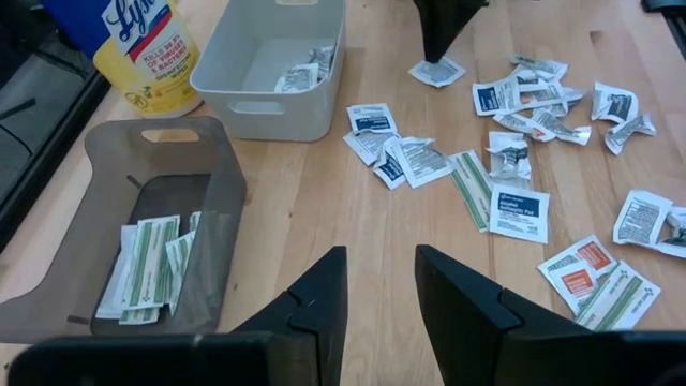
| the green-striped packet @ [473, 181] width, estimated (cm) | 3.1 |
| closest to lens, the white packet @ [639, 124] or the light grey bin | white packet |
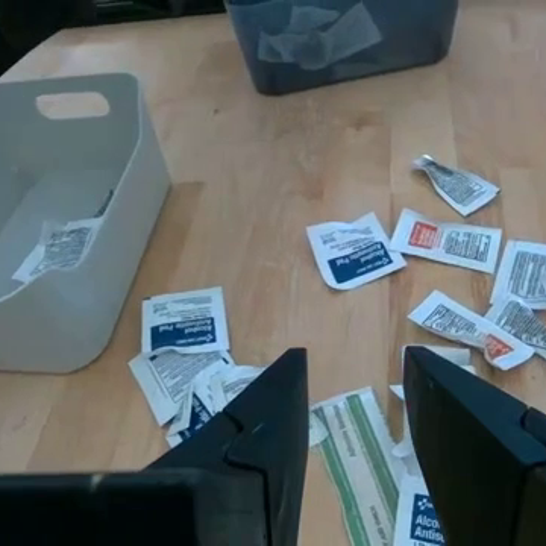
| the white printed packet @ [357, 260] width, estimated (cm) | 4.8 |
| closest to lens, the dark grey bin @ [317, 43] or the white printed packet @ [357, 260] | white printed packet |
